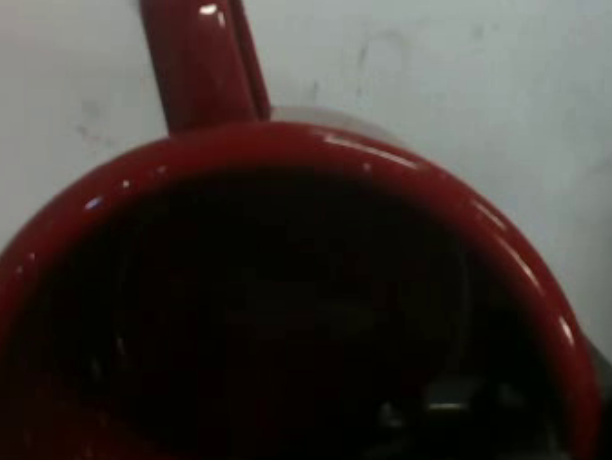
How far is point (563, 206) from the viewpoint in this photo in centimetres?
27.3

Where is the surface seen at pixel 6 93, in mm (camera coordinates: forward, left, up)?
(294, 79, 36)

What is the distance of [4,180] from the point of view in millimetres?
291

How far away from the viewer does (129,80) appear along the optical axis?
0.291 m

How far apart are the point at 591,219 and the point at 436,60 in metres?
0.056

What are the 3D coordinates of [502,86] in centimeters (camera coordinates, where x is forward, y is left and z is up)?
(27.9, -5.0, 3.7)

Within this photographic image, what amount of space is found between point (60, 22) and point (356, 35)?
8.0 cm

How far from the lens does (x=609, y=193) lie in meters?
0.272

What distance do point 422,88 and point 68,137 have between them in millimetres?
94

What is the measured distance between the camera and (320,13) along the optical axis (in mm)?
287

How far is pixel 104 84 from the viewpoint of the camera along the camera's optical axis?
11.46 inches

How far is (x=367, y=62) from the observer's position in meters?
0.283

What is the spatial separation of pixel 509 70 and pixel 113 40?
0.105m

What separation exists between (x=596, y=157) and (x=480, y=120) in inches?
1.20

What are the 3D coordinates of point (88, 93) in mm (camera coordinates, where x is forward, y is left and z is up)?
(291, 58, 36)

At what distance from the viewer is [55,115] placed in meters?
0.292

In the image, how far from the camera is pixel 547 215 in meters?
0.273

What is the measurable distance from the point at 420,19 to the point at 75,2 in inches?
3.65
